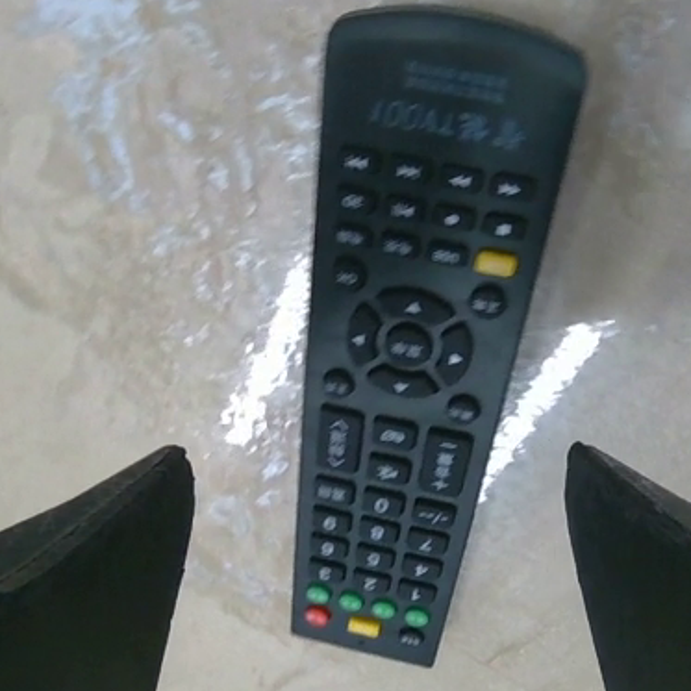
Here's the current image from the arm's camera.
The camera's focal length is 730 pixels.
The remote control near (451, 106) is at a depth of 12.9 cm.
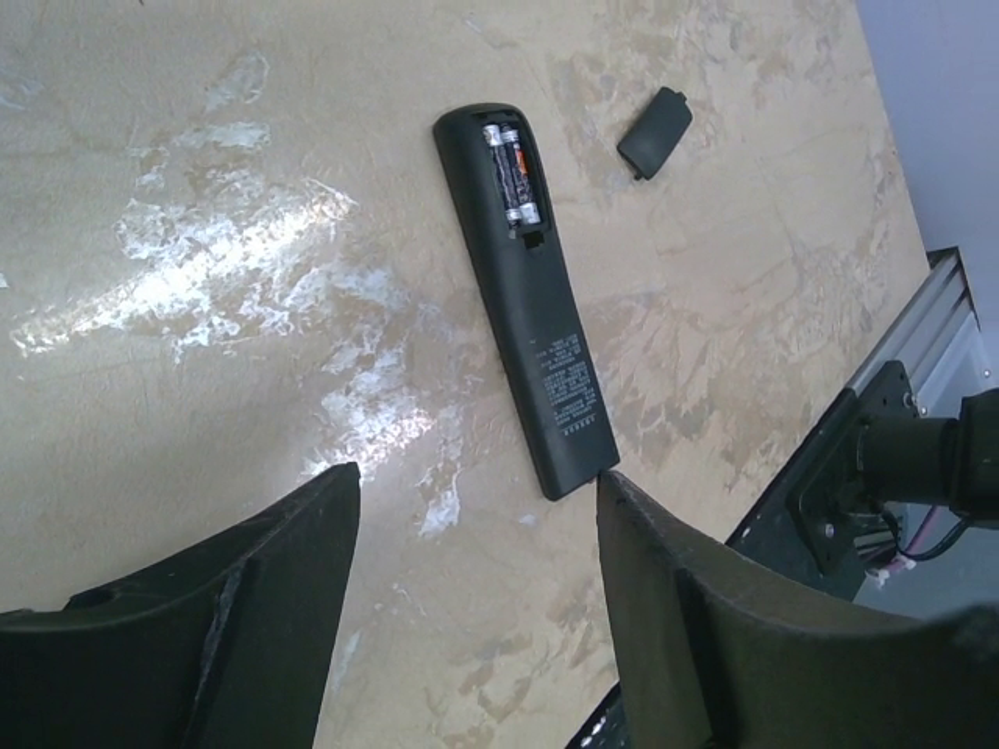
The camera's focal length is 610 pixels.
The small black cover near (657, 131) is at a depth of 34.5 cm.
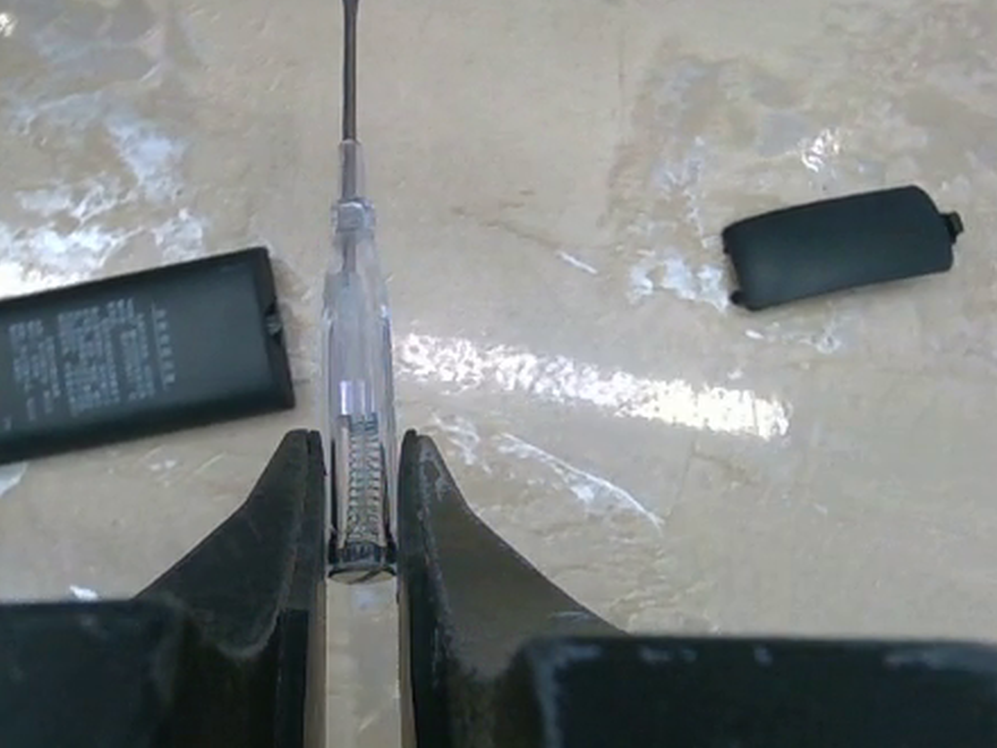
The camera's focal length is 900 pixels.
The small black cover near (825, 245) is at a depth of 24.5 cm.
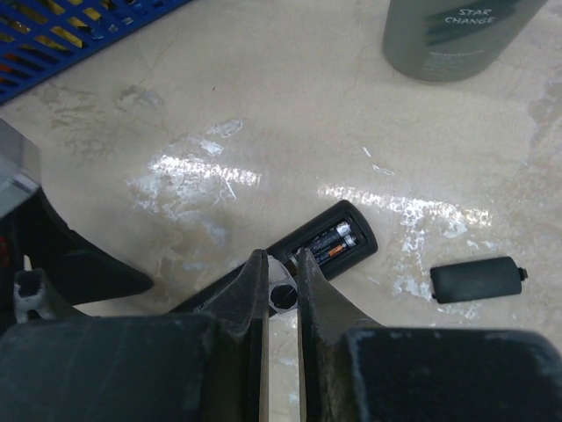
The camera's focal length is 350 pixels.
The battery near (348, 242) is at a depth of 25.3 cm.
